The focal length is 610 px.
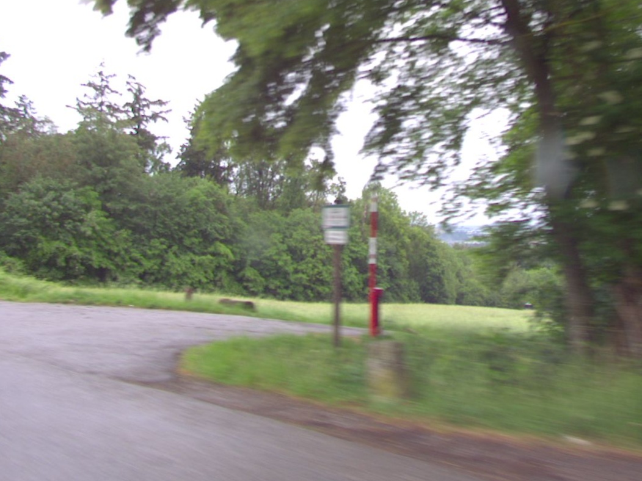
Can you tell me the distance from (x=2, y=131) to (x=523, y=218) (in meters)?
69.3

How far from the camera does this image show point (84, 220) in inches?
2394

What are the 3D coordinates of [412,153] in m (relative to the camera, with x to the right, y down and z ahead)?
(1.77, -1.65, 11.81)

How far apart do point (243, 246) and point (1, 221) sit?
28567 millimetres

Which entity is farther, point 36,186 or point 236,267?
point 236,267

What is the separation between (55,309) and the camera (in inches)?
509

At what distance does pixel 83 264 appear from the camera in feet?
196

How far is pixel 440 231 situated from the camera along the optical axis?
14.6 m

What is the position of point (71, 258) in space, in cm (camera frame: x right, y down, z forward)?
(-2372, 165, 5800)

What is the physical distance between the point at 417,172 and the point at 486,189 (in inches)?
92.7

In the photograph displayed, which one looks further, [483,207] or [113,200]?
[113,200]

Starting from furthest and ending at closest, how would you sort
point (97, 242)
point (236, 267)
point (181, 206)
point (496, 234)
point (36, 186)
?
point (236, 267) → point (181, 206) → point (97, 242) → point (36, 186) → point (496, 234)

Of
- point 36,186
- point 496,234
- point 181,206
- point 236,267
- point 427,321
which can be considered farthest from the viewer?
point 236,267

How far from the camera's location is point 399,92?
39.5 feet

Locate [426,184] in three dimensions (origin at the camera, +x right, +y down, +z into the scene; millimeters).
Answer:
(2085, -1088, 12091)

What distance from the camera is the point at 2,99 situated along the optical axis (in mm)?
71224

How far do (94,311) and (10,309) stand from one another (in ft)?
5.23

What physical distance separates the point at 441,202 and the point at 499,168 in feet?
8.87

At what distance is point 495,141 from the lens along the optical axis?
15859mm

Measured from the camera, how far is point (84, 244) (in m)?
60.9

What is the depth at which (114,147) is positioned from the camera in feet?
226

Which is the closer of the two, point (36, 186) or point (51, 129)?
point (36, 186)

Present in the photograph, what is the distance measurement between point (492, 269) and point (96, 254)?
53.5 meters
